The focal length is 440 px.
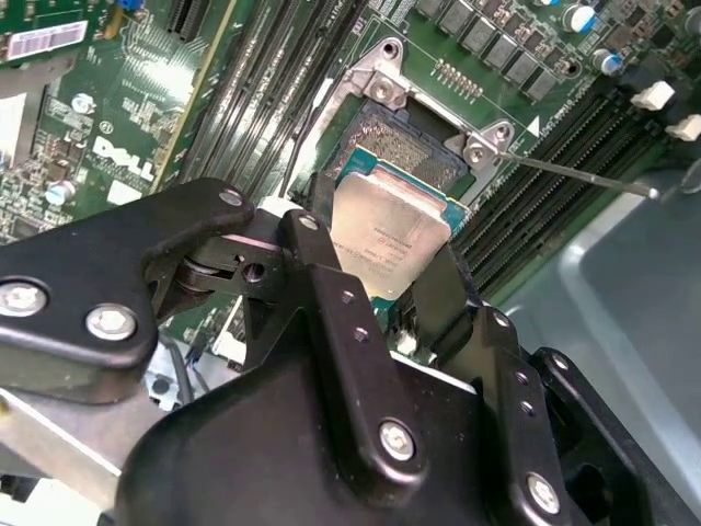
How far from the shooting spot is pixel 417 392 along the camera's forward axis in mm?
83

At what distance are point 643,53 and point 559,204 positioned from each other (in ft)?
0.206

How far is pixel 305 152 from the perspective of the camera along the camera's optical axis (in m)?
0.182

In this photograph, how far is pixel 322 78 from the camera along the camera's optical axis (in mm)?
166

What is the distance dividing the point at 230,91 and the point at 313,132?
0.116 feet

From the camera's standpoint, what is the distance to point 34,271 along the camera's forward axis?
6.2 centimetres

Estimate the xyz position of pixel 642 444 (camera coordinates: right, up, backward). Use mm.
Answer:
(94, -59, -137)

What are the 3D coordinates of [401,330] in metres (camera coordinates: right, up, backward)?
(0.027, -0.035, -0.222)

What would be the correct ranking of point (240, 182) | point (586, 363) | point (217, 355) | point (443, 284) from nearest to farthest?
point (443, 284)
point (586, 363)
point (240, 182)
point (217, 355)

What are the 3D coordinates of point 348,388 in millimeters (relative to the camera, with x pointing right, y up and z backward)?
(0, -19, -66)

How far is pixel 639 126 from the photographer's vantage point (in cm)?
16.9

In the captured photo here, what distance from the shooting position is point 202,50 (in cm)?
16.2

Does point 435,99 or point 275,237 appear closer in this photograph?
point 275,237

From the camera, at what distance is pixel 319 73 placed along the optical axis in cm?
16.4

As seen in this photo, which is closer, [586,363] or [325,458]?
[325,458]

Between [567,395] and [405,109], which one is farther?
[405,109]

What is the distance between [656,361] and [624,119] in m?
0.093

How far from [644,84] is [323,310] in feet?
0.477

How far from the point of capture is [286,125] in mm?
175

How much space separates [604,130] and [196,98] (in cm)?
15.5

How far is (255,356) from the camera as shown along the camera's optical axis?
0.098 meters

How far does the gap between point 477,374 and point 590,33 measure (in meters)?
0.135

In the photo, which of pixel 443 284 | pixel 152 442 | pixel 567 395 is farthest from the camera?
pixel 443 284
